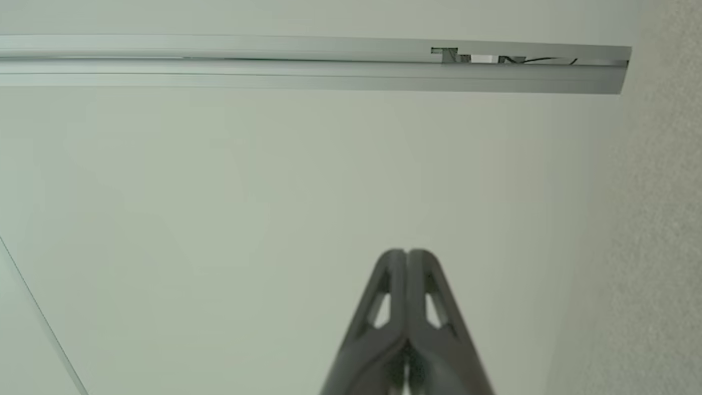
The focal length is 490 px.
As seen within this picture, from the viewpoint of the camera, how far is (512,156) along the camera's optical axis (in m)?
0.691

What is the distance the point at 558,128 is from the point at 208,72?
48.6 cm

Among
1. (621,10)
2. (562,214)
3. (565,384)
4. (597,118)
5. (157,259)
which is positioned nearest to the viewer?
(565,384)

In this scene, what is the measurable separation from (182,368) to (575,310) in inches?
34.71

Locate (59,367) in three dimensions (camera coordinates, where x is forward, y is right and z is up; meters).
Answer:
(1.102, -0.629, -0.369)

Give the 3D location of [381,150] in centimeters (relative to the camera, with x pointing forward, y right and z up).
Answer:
(71.8, 4.5, 7.0)

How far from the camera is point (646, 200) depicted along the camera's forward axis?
0.280 metres

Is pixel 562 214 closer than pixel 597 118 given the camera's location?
No

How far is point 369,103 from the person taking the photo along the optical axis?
68.4 centimetres

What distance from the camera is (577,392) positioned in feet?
1.267

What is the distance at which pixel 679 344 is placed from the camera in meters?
0.228

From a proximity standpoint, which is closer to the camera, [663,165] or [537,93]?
[663,165]

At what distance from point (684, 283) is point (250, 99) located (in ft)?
1.961

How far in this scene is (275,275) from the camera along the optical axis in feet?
2.864

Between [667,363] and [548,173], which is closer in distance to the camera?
[667,363]

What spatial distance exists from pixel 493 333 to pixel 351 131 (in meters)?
0.472

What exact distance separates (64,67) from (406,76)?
0.475 meters

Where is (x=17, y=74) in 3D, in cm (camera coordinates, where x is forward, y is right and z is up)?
(75.1, -46.6, 17.2)

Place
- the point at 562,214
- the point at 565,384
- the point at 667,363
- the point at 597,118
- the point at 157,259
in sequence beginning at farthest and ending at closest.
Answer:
1. the point at 157,259
2. the point at 562,214
3. the point at 597,118
4. the point at 565,384
5. the point at 667,363

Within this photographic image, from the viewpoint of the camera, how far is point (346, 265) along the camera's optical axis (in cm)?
83.9

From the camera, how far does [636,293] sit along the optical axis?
0.285 m

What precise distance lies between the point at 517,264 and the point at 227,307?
1.754ft

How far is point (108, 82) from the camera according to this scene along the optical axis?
735mm
